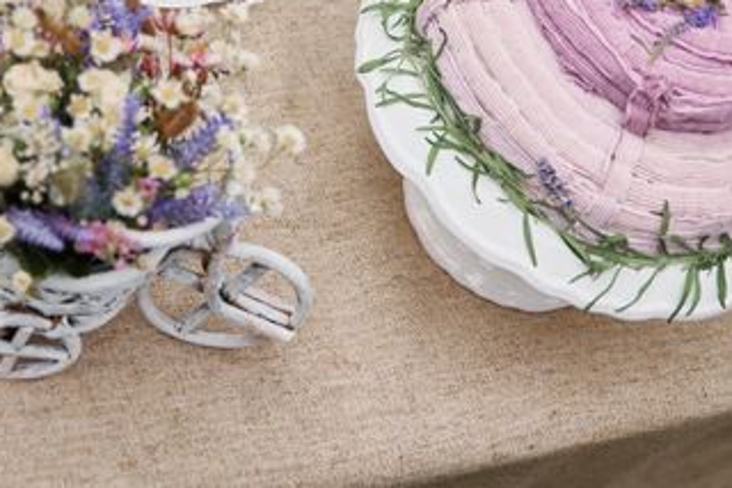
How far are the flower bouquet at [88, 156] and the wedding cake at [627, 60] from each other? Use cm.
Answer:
35.2 centimeters
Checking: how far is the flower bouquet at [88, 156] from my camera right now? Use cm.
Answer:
98.0 centimeters
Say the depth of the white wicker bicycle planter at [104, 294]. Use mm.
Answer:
1044 millimeters
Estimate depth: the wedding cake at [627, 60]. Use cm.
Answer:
115.7 centimeters
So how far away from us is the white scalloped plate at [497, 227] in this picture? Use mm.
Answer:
1152 millimeters
